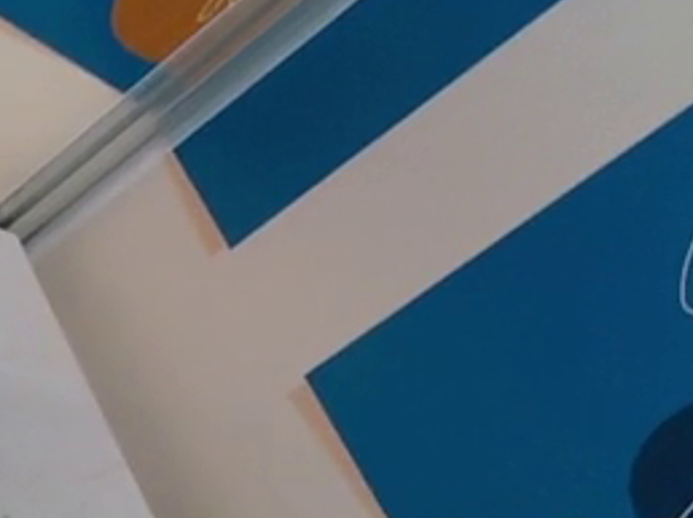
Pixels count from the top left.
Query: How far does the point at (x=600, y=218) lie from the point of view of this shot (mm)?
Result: 694 mm
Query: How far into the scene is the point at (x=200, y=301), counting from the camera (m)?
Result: 0.778 m
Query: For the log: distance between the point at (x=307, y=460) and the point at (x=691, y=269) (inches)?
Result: 10.8 in
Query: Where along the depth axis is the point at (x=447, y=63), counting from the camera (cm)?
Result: 75.4 cm
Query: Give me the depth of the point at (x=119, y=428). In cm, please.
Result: 75.4 cm
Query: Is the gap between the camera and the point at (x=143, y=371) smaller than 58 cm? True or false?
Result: false
